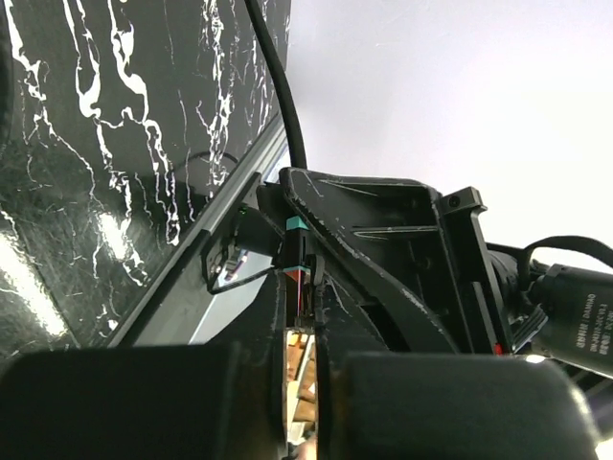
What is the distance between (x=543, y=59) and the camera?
0.566m

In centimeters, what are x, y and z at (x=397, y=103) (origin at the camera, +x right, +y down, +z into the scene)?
(16.4, -23.8, 68.5)

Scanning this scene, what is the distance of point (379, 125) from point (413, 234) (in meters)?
0.603

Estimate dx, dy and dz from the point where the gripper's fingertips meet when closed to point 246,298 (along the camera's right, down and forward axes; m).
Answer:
(-0.122, 0.112, 0.604)

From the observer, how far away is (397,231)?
0.160m

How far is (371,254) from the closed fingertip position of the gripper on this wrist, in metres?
0.029

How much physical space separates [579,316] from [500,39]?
1.719 ft

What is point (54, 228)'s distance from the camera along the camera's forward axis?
22.0cm

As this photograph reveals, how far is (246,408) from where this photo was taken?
0.175 feet

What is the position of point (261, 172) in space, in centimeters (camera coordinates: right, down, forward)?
(-7.8, -10.3, 63.7)

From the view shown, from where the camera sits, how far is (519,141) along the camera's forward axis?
65.6 cm

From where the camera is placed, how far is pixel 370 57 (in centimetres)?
64.0

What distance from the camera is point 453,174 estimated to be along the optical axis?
29.49 inches

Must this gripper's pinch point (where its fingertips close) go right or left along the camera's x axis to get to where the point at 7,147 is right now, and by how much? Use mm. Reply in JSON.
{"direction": "left", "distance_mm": 143}

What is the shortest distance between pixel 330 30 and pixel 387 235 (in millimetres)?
575

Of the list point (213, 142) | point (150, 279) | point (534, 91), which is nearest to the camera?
point (150, 279)

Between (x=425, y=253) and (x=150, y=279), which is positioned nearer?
(x=425, y=253)

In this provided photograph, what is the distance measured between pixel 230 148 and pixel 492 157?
49.5 cm

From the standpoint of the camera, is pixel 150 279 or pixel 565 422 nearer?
pixel 565 422

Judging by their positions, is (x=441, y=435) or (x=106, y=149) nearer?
(x=441, y=435)

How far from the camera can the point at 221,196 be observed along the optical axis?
486 mm

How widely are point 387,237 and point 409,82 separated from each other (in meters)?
0.578

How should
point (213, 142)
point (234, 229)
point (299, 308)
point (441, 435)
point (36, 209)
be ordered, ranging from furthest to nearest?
point (234, 229), point (213, 142), point (36, 209), point (299, 308), point (441, 435)

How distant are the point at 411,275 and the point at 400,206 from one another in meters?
0.033

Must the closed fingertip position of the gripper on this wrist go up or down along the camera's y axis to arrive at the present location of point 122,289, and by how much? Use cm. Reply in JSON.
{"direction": "down", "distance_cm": 2.8}

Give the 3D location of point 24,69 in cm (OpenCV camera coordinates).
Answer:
(-13.6, -7.9, 17.7)

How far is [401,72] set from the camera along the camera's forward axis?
645mm
